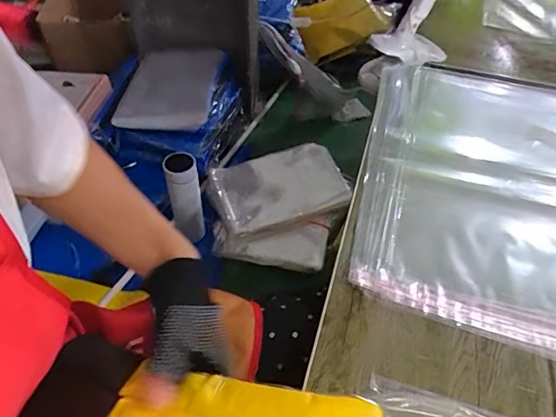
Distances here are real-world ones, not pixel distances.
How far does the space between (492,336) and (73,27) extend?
59.54 inches

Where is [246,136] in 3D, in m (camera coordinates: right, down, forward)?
(-0.097, -0.220, 1.434)

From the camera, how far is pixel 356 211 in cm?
55.7

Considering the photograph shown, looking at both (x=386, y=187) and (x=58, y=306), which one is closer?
(x=58, y=306)

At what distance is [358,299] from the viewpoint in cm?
48.1

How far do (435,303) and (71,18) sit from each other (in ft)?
4.910

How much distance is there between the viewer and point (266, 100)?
1.481 meters

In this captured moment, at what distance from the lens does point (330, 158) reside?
4.090 ft

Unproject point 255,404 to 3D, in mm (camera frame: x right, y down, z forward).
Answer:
(-15, 135, 324)

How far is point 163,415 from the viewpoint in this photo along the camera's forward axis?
1.049ft

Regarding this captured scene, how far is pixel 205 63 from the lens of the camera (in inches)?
49.07

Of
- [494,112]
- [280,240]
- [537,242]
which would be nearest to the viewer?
[537,242]

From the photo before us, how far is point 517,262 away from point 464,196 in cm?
11.2

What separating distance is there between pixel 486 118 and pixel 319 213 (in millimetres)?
513

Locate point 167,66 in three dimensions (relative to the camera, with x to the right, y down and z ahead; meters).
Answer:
(-0.291, -0.374, 1.243)

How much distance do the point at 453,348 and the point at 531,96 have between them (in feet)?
1.564

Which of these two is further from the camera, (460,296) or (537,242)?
(537,242)

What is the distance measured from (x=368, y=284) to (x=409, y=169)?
19.8 centimetres

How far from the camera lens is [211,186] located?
116.8 centimetres

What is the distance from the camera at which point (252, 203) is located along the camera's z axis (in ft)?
3.770

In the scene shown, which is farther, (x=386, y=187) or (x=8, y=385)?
(x=386, y=187)

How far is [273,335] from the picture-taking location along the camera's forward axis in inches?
18.94

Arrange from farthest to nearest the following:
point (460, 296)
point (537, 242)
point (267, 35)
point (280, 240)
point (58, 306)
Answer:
point (267, 35)
point (280, 240)
point (537, 242)
point (460, 296)
point (58, 306)
